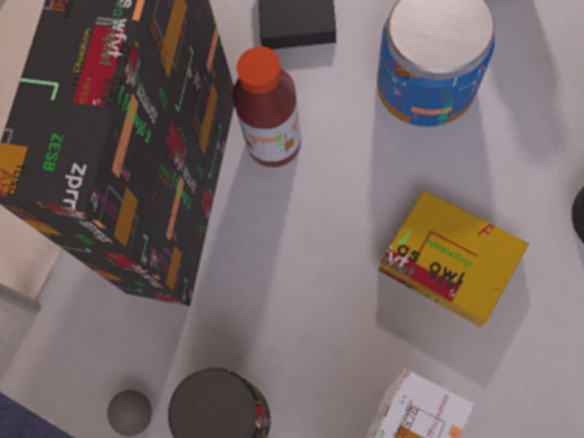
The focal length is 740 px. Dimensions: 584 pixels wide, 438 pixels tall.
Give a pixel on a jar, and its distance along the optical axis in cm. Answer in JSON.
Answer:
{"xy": [218, 416], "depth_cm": 47.8}

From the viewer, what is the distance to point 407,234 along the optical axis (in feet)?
1.91

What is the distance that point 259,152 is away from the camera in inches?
23.79

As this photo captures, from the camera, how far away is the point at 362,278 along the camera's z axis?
602 mm

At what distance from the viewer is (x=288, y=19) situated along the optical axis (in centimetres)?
64.8

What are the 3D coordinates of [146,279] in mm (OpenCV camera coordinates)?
(-102, 43, 513)

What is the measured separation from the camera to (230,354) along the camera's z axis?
590 millimetres

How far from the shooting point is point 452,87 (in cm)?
56.1

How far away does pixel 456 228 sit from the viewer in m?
0.58

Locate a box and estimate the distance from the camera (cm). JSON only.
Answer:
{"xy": [453, 257], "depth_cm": 57.5}

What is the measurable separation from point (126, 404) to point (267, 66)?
27.0cm

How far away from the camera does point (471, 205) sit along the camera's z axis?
61.4cm

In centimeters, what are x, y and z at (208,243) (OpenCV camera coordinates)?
(-7.0, 2.0, 61.7)
